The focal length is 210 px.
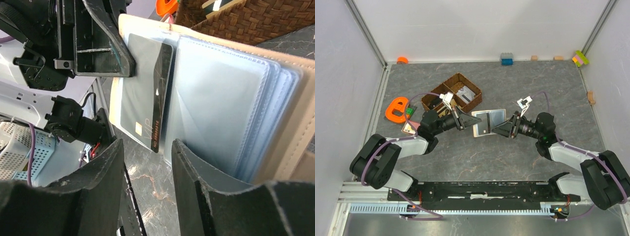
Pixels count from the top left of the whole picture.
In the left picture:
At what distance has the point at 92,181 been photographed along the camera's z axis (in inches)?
2.97

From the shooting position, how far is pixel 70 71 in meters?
0.319

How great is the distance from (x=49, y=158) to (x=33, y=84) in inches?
22.81

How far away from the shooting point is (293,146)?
0.103 meters

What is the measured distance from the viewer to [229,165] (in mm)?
120

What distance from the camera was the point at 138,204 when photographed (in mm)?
364

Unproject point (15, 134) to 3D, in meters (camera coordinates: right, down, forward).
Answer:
(-0.514, 0.059, 0.744)

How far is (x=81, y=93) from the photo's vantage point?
811 mm

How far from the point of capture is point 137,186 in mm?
384

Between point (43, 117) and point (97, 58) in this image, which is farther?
point (43, 117)

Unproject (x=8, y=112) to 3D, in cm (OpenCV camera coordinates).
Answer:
(-30.6, -1.2, 42.2)

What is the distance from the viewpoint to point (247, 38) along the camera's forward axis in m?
0.305

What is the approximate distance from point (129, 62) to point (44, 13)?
0.560 feet

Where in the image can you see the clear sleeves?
[223, 94]

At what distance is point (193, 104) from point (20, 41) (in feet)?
0.900

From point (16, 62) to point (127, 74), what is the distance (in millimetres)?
236

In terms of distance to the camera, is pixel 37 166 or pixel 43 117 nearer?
pixel 43 117

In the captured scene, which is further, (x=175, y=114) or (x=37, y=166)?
(x=37, y=166)
